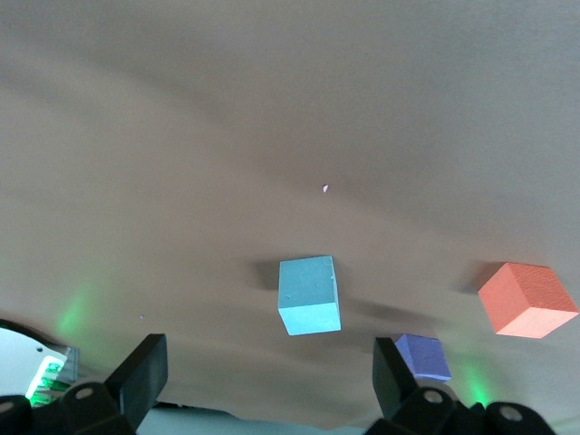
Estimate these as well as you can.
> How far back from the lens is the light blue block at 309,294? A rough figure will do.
About 36 centimetres
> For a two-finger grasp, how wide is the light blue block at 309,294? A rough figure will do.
About 6 centimetres
